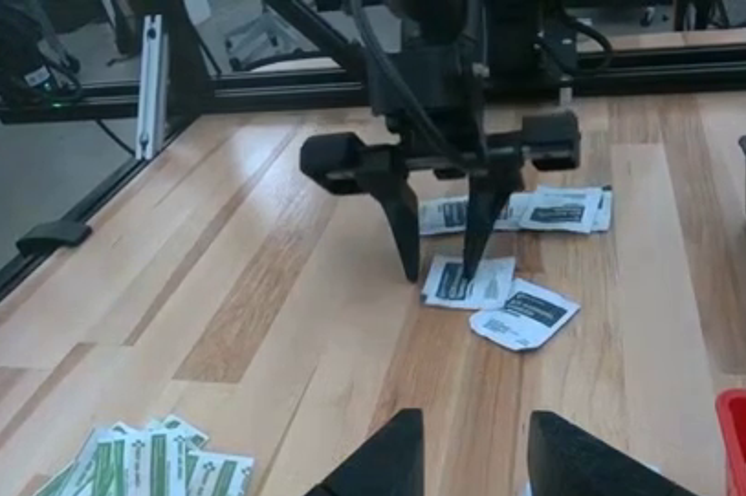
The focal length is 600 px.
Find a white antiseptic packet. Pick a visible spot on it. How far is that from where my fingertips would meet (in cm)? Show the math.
Where the fingertips would meet: pixel (478, 430), depth ≈ 10.9 cm
White antiseptic packet: pixel (453, 291), depth ≈ 38.8 cm
Ahead = object depth - fingertip depth = 38.8 - 10.9 = 27.9 cm
Right of the fingertips ≈ 1.1 cm
Down from the fingertips ≈ -4.3 cm
Distance = √(ahead² + right² + down²) = √(27.9² + 1.1² + (-4.3)²) = 28.3 cm
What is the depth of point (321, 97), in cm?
65.0
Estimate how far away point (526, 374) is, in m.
0.327
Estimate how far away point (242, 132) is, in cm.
63.7
